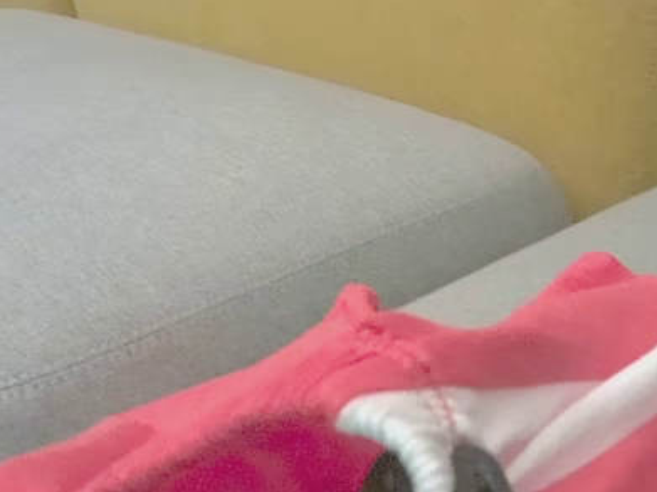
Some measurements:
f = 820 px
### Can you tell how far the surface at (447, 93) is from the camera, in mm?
841 mm.

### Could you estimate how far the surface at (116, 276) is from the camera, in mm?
510 mm, roughly.

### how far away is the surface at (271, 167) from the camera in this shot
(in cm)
That's 63.4 cm.

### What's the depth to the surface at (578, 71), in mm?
I'd say 718 mm.

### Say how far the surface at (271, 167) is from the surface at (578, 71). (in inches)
The distance is about 11.1 in.

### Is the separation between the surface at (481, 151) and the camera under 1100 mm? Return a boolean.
true

